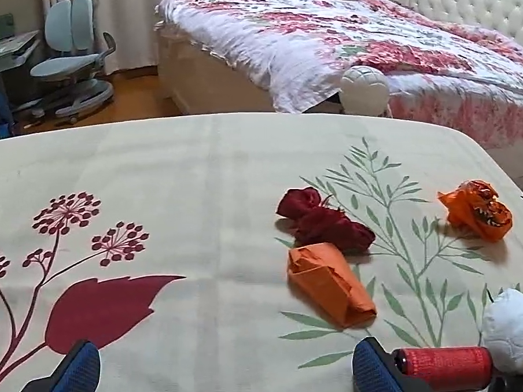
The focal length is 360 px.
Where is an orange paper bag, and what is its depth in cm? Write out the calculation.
Position in the image: (317, 268)
Endpoints: (302, 247), (354, 326)
Size in the image = sqrt((354 - 302)^2 + (326 - 247)^2) = 95 px
Actual size: about 5.2 cm
Depth = focal length * actual size / size in the image = 360 * 5.2 / 95 = 19.7 cm
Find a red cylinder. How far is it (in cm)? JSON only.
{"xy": [452, 370], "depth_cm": 13.3}
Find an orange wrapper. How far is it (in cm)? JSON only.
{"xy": [472, 206], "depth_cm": 21.5}
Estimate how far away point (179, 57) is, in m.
1.62
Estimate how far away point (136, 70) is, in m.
2.53
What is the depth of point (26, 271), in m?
0.21
